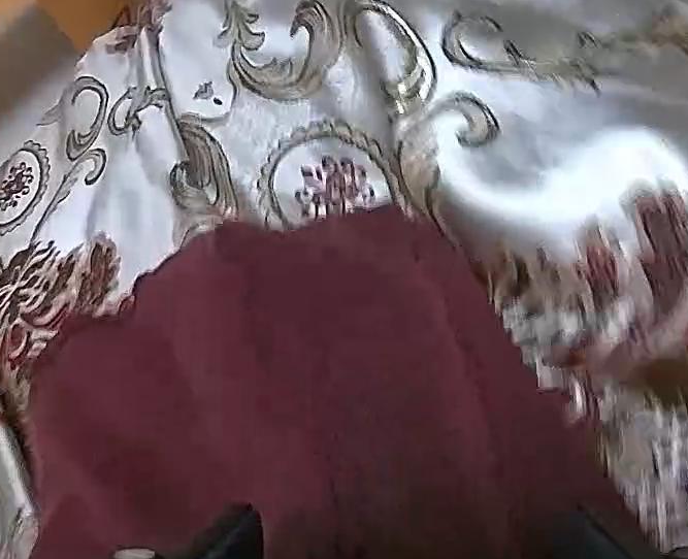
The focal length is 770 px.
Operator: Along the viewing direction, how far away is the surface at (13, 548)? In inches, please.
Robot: approx. 13.2 in
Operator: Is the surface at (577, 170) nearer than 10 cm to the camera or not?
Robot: no
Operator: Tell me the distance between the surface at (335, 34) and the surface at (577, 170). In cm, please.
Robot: approx. 16.0 cm
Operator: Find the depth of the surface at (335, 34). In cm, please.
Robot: approx. 36.4 cm
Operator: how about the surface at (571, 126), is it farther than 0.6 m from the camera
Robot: no
